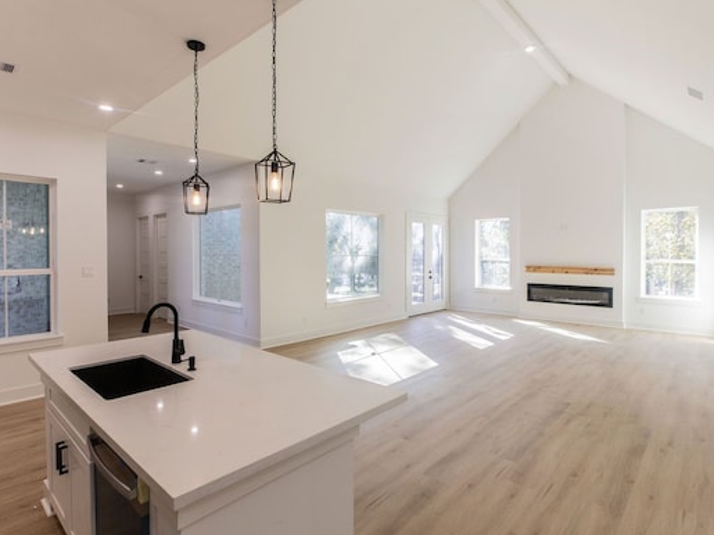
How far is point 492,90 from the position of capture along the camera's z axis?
22.3 feet

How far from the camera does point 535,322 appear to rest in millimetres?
8020

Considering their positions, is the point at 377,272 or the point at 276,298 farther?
the point at 377,272

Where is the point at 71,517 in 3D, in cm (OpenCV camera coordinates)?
(-135, 118, 195)

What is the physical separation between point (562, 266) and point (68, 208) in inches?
310

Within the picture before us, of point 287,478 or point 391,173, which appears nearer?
point 287,478

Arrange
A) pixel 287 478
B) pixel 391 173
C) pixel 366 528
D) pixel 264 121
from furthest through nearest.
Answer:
pixel 391 173 > pixel 264 121 > pixel 366 528 > pixel 287 478

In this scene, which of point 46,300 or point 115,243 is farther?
point 115,243

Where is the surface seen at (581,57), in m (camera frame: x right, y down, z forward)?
(3.03, -2.84, 5.62)

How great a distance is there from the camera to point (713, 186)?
6.61 metres

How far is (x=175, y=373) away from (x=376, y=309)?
579 cm

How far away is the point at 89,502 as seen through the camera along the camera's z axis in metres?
1.68

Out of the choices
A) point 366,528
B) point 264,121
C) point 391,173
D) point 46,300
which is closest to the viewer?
point 366,528

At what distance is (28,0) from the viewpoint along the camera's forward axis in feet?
6.44

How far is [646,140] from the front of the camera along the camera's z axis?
7.18 metres

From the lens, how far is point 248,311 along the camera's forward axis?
598 centimetres

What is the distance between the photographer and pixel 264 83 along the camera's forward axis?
14.9ft

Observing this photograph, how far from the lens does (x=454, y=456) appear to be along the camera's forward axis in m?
2.92

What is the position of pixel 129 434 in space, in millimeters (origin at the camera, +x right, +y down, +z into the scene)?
(-744, 545, 1347)

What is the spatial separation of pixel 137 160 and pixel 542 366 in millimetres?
5978

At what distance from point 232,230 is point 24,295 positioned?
2962mm

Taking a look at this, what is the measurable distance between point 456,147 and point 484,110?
33.1 inches

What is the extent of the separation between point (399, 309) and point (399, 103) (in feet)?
12.9
